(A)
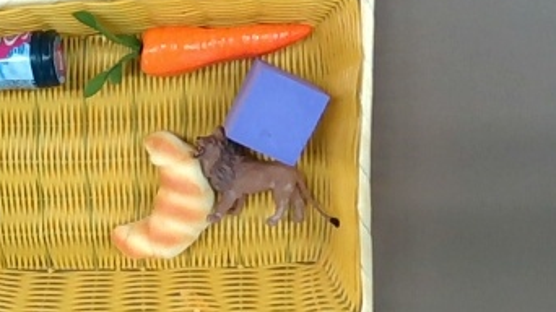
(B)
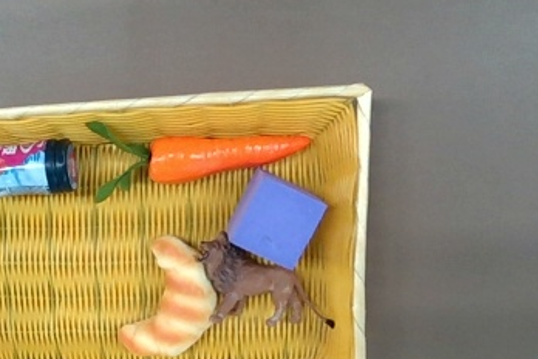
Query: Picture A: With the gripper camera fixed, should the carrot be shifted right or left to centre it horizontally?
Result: right
